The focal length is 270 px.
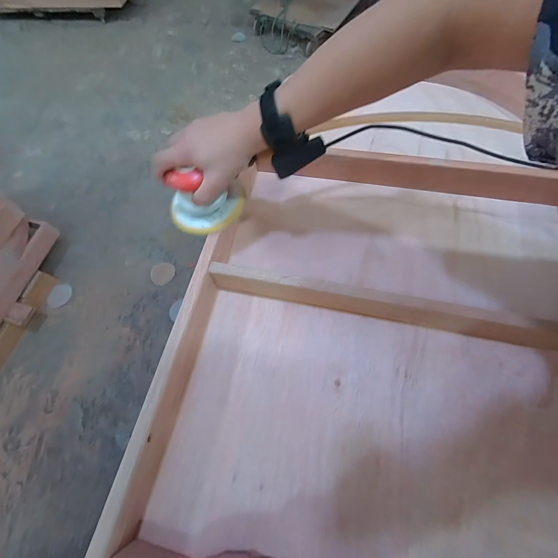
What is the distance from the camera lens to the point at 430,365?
14.58 inches

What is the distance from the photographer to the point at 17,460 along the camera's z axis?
0.969 m

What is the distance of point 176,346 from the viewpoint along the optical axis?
330 mm

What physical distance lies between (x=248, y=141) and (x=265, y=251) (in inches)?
7.05

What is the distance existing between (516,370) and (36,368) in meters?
1.561

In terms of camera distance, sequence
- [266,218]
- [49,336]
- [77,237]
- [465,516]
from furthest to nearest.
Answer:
[77,237] > [49,336] > [266,218] > [465,516]

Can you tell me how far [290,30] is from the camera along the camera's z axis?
6.712 ft

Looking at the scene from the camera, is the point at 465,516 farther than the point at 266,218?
No

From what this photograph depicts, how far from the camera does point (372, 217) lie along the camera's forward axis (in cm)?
47.1

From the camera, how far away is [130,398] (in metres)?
1.090

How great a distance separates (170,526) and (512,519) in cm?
38.0

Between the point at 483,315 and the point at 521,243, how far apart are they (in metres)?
0.196

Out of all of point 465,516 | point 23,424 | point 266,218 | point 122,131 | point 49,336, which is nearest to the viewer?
point 465,516

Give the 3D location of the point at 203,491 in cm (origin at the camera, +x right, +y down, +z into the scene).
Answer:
(-8.6, 24.3, 30.8)

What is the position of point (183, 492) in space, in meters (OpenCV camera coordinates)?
(-0.110, 0.246, 0.311)

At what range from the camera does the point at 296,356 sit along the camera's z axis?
0.380 meters

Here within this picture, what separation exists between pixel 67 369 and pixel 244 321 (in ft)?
3.625

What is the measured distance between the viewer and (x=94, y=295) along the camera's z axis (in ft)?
4.062

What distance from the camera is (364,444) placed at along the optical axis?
33.3 centimetres

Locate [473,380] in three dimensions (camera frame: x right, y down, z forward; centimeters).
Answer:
(26.2, 13.6, 36.3)

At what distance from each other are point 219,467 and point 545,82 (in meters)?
0.458

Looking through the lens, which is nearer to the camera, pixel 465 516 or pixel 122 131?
pixel 465 516

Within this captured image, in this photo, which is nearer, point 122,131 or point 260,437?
point 260,437
